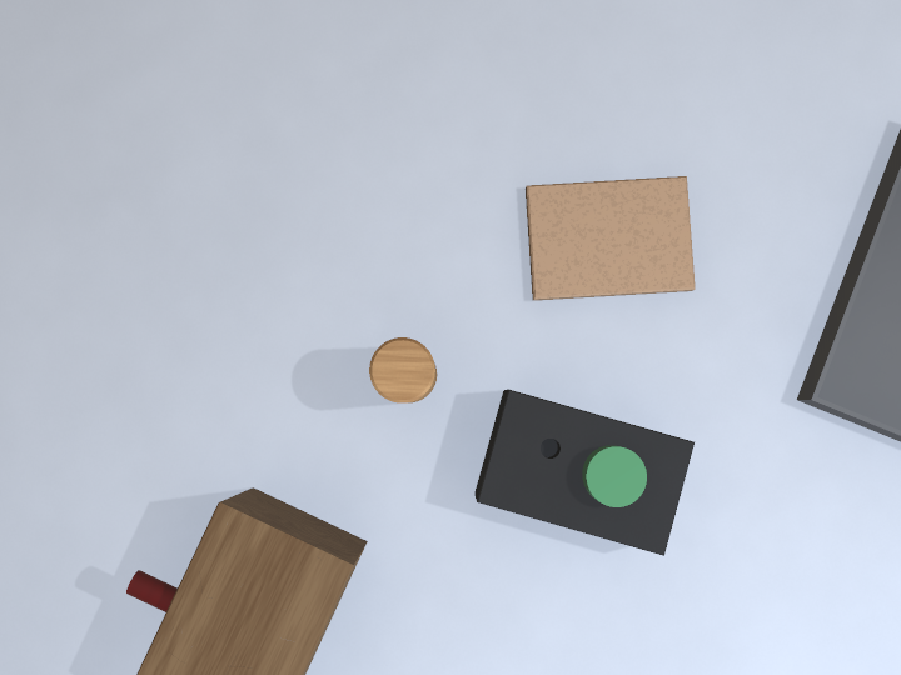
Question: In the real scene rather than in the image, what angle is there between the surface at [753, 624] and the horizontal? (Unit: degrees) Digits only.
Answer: 0

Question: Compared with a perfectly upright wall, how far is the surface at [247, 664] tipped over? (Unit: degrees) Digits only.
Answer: 90

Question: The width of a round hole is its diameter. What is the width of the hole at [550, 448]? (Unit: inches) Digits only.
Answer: 0.3

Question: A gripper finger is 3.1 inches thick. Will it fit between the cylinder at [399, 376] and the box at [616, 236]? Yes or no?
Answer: no

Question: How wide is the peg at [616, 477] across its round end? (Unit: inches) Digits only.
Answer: 0.9

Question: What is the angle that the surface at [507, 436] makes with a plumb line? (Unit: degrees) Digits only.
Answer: 90

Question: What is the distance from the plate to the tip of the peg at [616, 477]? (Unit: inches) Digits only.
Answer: 0.5

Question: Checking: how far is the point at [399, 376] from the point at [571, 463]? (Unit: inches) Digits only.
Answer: 3.1

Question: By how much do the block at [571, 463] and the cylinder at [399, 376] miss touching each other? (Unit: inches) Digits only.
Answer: 1.2

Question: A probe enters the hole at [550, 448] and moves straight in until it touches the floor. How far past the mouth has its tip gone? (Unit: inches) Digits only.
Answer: 0.4

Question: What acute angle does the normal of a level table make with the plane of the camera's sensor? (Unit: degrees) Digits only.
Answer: 87

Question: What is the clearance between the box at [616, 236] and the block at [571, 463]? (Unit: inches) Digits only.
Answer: 1.6

